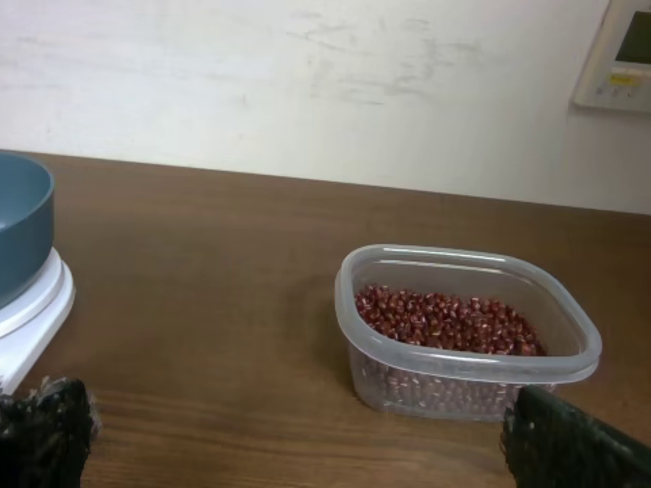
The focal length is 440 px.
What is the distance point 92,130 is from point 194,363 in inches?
16.65

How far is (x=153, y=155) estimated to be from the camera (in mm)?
599

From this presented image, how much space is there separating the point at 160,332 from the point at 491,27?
0.501 meters

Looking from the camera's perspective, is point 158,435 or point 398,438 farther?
point 398,438

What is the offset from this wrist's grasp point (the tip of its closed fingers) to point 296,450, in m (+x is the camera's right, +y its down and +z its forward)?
(-0.013, 0.090, 0.170)

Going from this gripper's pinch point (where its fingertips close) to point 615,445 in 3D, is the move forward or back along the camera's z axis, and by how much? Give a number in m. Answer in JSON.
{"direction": "back", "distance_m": 0.027}

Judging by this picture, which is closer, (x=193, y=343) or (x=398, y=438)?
(x=398, y=438)

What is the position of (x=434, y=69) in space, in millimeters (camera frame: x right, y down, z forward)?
(135, -217, 554)

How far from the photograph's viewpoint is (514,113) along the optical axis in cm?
58.3

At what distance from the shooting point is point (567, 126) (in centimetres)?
59.4

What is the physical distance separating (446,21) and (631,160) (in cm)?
32.7

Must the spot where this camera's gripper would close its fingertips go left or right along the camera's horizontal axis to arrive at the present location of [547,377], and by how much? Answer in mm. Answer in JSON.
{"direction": "right", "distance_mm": 128}

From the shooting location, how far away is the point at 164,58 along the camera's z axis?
0.537 metres

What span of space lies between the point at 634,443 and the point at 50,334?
0.334 meters

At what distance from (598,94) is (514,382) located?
0.478 m

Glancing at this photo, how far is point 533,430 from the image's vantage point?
8.8 centimetres

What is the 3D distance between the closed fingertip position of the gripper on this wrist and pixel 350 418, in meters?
0.212

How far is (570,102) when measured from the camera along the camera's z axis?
22.73 inches

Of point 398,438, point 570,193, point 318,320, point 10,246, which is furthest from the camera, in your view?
point 570,193

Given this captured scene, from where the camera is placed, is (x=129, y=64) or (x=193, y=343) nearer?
(x=193, y=343)

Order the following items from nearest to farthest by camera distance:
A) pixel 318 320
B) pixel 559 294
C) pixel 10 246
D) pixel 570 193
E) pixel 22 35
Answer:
pixel 10 246 < pixel 559 294 < pixel 318 320 < pixel 22 35 < pixel 570 193

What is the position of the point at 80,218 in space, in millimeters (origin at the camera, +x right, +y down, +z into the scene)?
(-263, -27, 458)

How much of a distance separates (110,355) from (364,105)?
42.5 centimetres

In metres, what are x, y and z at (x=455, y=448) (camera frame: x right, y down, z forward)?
(0.082, 0.129, 0.282)

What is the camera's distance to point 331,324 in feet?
1.205

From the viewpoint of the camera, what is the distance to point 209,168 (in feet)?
2.006

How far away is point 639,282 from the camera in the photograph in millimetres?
490
